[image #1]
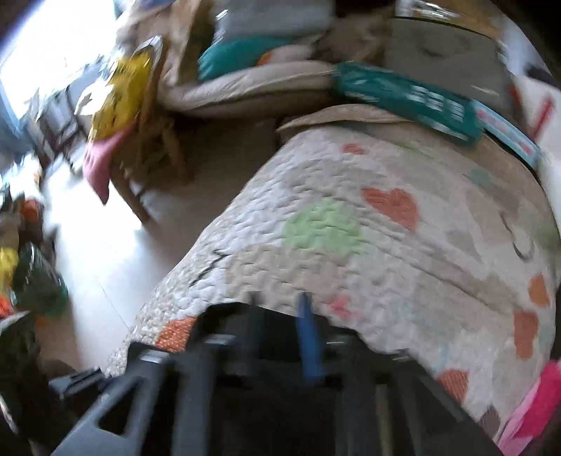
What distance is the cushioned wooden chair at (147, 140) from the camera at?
The camera is 562 mm from the cushioned wooden chair at (147, 140).
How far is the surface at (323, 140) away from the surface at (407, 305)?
Best guess: 291 mm.
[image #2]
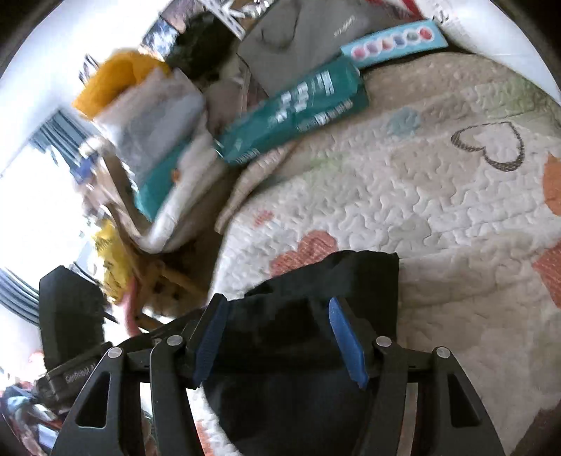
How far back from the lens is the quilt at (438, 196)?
Approximately 178 mm.
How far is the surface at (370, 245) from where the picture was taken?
The depth is 209 mm.
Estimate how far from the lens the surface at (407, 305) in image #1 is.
Roughly 196 mm from the viewpoint.
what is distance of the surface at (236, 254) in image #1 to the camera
That's 240 mm.
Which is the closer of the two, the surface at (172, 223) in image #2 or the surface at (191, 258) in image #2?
Pretty sure it's the surface at (172, 223) in image #2.
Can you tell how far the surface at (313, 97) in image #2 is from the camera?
I'd say 289 mm.
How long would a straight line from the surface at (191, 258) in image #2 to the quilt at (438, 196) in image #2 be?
About 1124 mm, straight-line.
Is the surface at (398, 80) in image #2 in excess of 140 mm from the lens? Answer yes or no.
Yes
